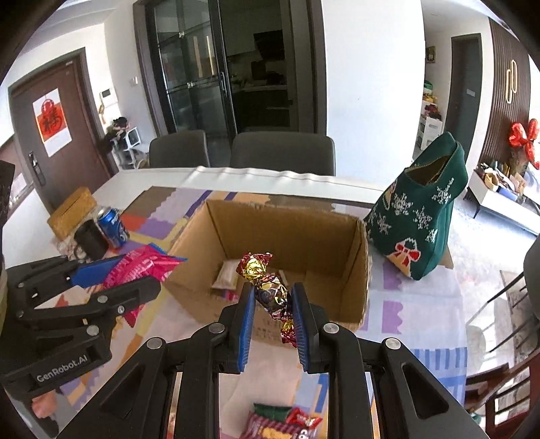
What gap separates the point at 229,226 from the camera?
32.9cm

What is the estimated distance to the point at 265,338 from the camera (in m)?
0.252

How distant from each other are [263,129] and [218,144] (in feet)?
5.786

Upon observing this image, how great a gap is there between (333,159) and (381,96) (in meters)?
0.773

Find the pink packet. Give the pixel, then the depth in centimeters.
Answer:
[141, 266], 12.3 centimeters

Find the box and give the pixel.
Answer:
(357,270)

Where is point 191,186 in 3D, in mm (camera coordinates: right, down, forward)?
(-272, -153, 649)

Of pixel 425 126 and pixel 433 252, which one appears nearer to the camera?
pixel 433 252

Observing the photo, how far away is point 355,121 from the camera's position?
1081 mm

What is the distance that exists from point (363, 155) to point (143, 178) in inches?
50.87

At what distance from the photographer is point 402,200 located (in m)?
0.276

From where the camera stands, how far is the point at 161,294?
360 millimetres

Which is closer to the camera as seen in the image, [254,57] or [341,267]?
[341,267]

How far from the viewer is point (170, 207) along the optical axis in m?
0.576

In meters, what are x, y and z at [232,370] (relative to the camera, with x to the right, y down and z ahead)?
(-0.015, 0.052, 0.065)

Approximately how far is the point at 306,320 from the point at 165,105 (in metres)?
2.092

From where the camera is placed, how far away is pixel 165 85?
4.345ft

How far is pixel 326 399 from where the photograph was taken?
0.214 meters

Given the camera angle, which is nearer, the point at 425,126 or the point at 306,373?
the point at 306,373
